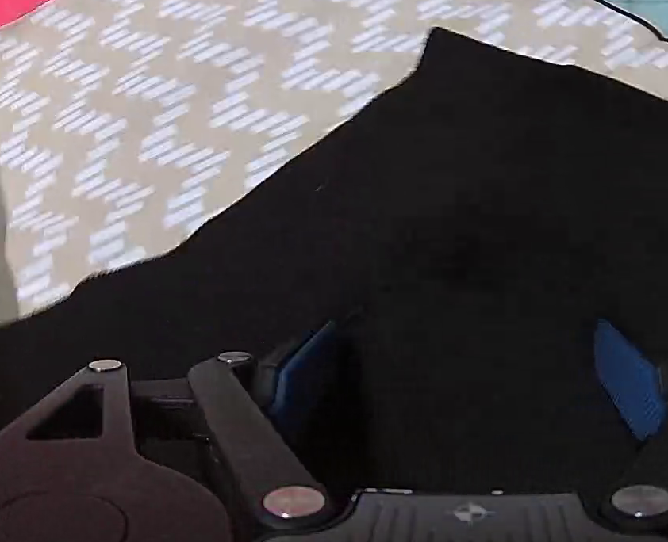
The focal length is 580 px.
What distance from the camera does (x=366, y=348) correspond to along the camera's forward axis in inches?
5.24

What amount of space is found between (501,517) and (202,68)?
0.696 feet

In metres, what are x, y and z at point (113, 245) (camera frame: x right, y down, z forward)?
(-0.075, -0.007, 0.190)

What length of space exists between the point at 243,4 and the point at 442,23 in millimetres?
88

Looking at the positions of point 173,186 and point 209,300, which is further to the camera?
point 173,186

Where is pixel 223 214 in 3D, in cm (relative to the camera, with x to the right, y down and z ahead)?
(-3.5, -1.7, 18.5)

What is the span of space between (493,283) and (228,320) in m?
0.07

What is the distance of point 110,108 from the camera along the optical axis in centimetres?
22.3

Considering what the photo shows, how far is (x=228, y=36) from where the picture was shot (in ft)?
0.76

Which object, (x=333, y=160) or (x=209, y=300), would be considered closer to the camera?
(x=209, y=300)

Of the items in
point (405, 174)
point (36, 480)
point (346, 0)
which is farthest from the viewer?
point (346, 0)

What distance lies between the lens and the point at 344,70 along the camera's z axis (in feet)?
0.70

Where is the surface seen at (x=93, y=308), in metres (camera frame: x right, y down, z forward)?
(-0.066, 0.012, 0.154)

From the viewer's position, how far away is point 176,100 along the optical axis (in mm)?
221

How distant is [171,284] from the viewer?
15.4cm

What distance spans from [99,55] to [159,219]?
99 millimetres

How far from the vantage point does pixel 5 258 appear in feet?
0.64

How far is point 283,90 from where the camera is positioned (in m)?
0.21

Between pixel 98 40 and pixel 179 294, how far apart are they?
0.15 meters

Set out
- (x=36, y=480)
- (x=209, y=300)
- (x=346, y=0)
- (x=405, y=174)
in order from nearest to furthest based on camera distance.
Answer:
1. (x=36, y=480)
2. (x=209, y=300)
3. (x=405, y=174)
4. (x=346, y=0)

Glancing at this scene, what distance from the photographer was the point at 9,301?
0.18 metres

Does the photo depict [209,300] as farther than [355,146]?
No

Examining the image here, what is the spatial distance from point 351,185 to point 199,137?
2.72 inches
